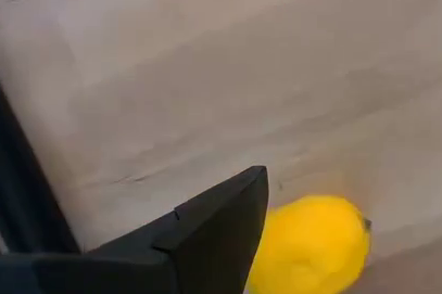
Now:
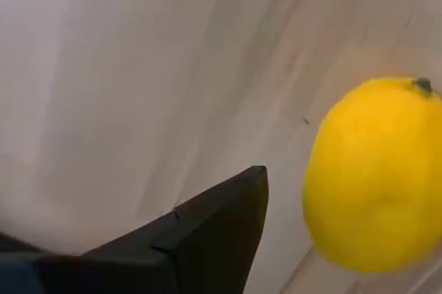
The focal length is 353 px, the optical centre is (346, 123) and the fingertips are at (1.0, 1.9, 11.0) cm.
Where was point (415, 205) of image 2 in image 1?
[322, 273]
